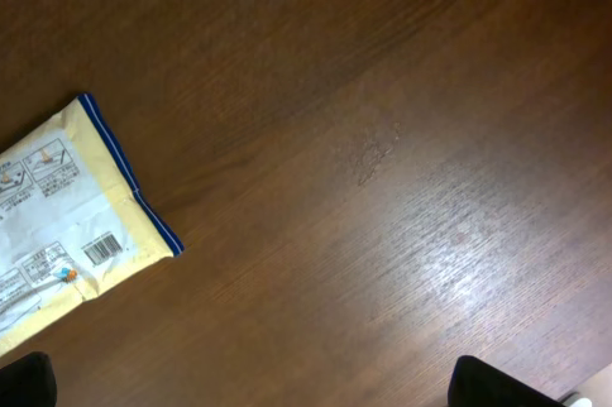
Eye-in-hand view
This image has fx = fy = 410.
TCP lateral offset to the yellow packet at <44, 228> (cm; positive means right) = -15
the barcode at <104, 247> left/right of gripper = left
forward distance from the gripper tips along the tool axis to the yellow packet at <44, 228> (cm) = 20
fingertip advance needed to reach the barcode at <104, 247> (cm) = 20
